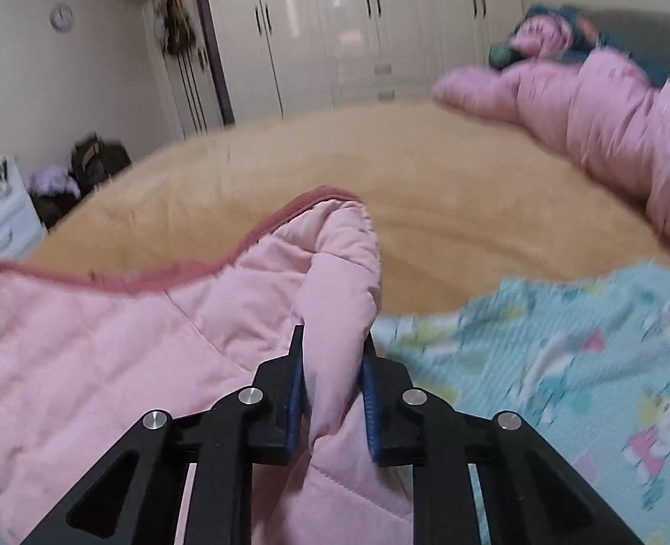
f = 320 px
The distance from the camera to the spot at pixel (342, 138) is eighty-four centimetres.
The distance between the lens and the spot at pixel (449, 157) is sixty-two centimetres.
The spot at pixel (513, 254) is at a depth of thirty-two centimetres.
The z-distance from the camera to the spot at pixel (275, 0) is one hundred fifty-seven centimetres.
